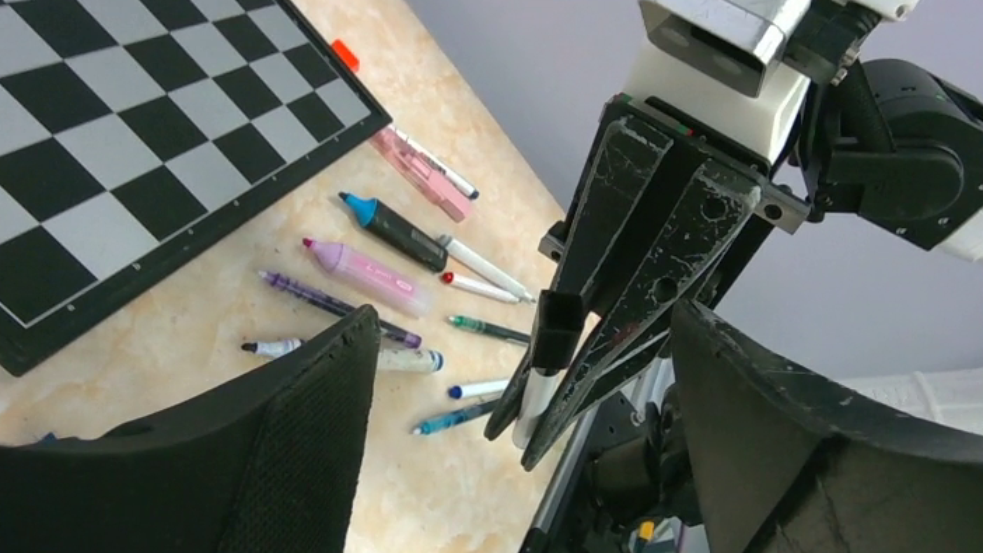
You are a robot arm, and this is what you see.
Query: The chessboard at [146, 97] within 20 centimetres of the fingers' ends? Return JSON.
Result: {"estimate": false}
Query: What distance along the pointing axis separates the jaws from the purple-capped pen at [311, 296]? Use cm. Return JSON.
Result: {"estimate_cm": 13.5}
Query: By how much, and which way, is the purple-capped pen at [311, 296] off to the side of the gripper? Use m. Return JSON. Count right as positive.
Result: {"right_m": -0.137}
